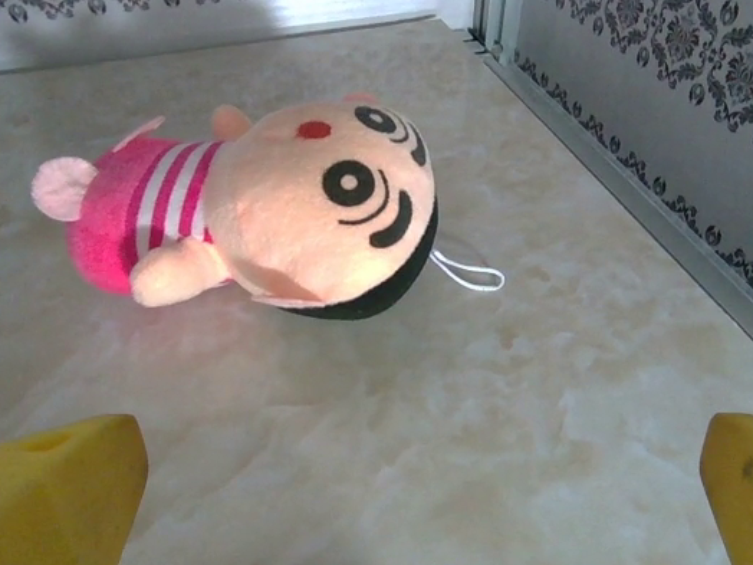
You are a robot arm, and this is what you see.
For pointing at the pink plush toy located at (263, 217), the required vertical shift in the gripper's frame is down.
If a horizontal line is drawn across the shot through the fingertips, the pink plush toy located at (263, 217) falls above it.
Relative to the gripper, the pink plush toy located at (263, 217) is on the left.
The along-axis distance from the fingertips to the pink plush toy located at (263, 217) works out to 6 in.
